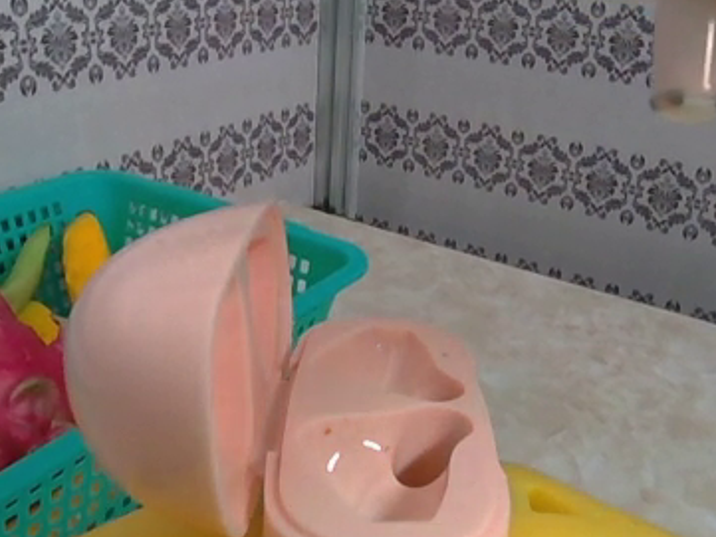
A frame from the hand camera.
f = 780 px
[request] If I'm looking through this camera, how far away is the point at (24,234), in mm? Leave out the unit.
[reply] 550
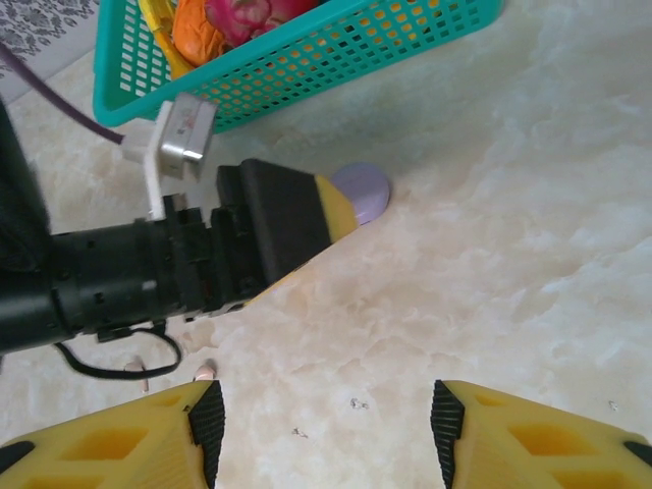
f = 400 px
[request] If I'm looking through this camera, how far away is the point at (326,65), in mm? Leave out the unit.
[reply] 304
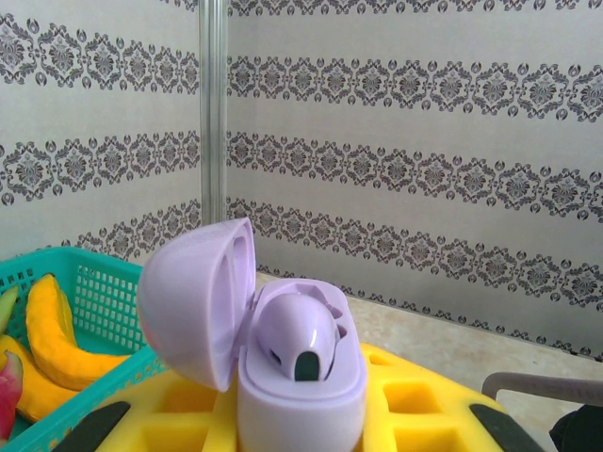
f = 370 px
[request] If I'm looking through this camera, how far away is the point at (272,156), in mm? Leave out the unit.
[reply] 701
